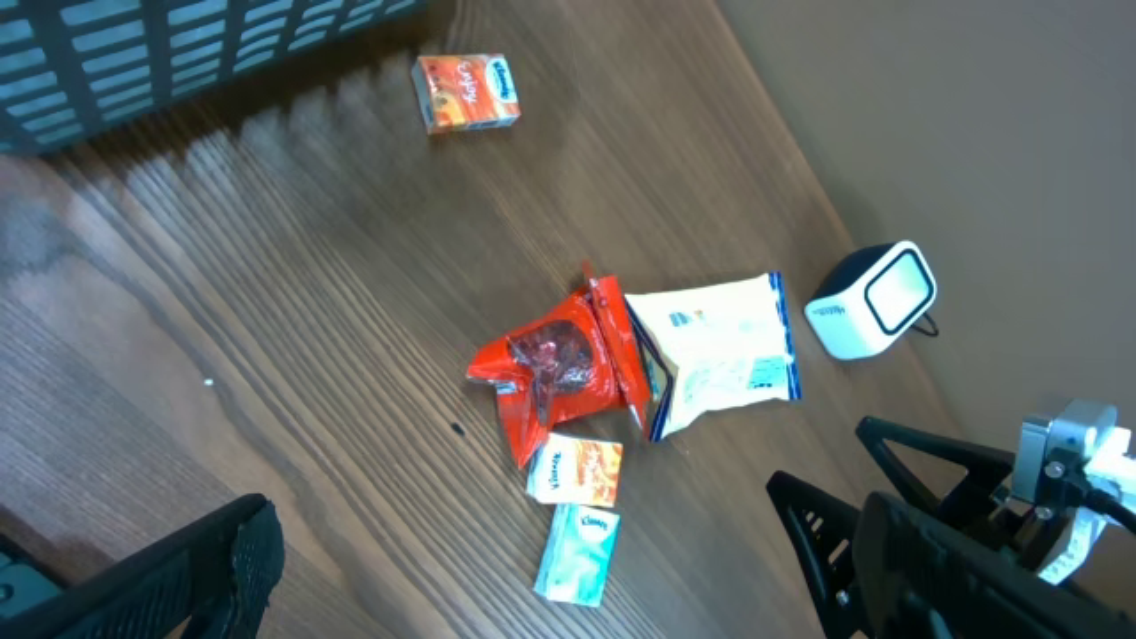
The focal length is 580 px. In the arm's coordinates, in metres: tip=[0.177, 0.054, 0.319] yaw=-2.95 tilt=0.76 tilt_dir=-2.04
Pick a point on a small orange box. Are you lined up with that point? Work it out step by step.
Small orange box: at (464, 82)
Going straight down, the gripper lands at: (313, 419)
Gap right in the image ≈ 0.088 m
Gap up in the image ≈ 0.252 m
Image right, in the arm's axes = (cos(yaw), sin(yaw)) = (cos(-2.95), sin(-2.95)) = (-0.982, -0.190)
Image up, in the arm's axes = (-sin(yaw), cos(yaw)) = (0.190, -0.982)
Move = gap right · image right + gap up · image up = 0.088 · (-0.982, -0.190) + 0.252 · (0.190, -0.982) = (-0.039, -0.264) m
New position = tip + move = (0.177, 0.054) + (-0.039, -0.264) = (0.138, -0.210) m
Distance to move = √((-0.039)² + (-0.264)²) = 0.267 m
Lined up (within 0.02 m)? 0.267 ≥ 0.02, so no
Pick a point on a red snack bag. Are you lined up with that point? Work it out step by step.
Red snack bag: at (561, 370)
Going straight down, the gripper lands at: (313, 419)
Gap right in the image ≈ 0.165 m
Gap up in the image ≈ 0.036 m
Image right, in the arm's axes = (cos(yaw), sin(yaw)) = (cos(-2.95), sin(-2.95)) = (-0.982, -0.190)
Image up, in the arm's axes = (-sin(yaw), cos(yaw)) = (0.190, -0.982)
Move = gap right · image right + gap up · image up = 0.165 · (-0.982, -0.190) + 0.036 · (0.190, -0.982) = (-0.155, -0.067) m
New position = tip + move = (0.177, 0.054) + (-0.155, -0.067) = (0.022, -0.013) m
Distance to move = √((-0.155)² + (-0.067)²) = 0.169 m
Lined up (within 0.02 m)? 0.169 ≥ 0.02, so no
